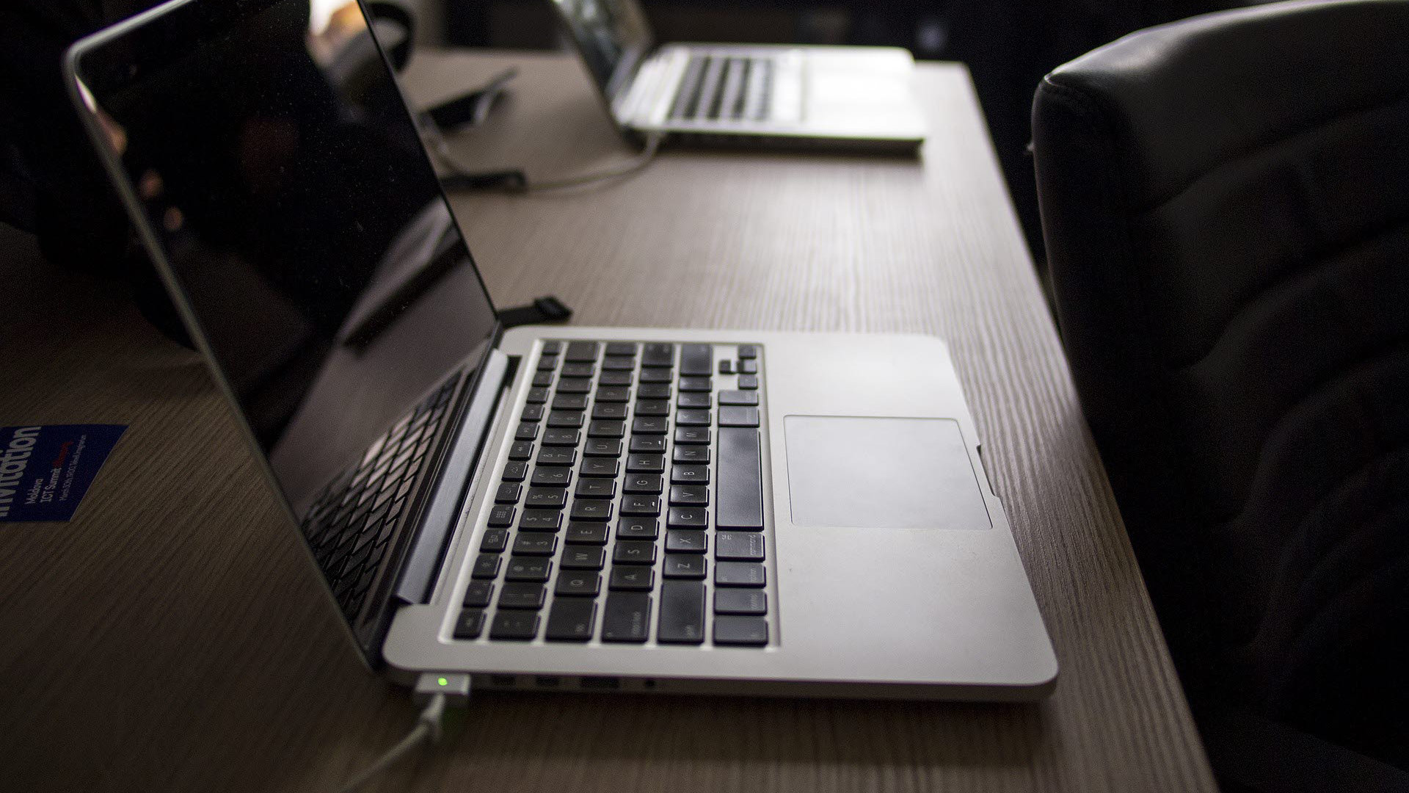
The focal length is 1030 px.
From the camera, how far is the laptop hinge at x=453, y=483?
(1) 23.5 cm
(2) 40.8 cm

(2) 40.8 cm

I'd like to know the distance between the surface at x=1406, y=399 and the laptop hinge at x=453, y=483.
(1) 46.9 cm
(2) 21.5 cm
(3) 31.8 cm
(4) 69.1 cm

(1) 46.9 cm

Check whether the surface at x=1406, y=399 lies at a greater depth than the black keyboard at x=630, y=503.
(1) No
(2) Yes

(2) Yes

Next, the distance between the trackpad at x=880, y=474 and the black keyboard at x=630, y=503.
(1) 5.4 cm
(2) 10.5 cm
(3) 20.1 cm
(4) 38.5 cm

(2) 10.5 cm

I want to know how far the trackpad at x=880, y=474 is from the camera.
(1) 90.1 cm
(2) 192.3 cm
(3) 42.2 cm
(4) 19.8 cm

(3) 42.2 cm

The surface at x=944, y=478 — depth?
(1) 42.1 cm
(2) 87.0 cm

(1) 42.1 cm

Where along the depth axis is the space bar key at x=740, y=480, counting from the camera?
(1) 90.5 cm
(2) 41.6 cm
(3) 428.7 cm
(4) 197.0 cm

(2) 41.6 cm

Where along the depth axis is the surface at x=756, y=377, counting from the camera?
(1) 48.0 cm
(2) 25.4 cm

(1) 48.0 cm

